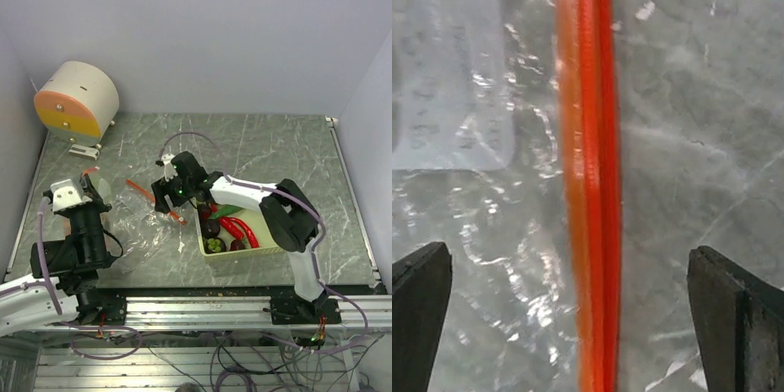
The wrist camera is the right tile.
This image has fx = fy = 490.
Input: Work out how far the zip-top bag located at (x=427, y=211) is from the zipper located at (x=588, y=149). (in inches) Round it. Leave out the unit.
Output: 3
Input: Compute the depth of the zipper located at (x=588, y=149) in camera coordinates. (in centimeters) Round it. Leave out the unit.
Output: 17
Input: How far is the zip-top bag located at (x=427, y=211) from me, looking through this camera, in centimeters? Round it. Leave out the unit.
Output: 20
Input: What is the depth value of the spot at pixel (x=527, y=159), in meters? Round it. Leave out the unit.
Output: 0.18
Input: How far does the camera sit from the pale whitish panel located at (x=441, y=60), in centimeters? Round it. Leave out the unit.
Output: 19
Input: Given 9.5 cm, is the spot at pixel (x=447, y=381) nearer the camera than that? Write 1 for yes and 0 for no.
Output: 0
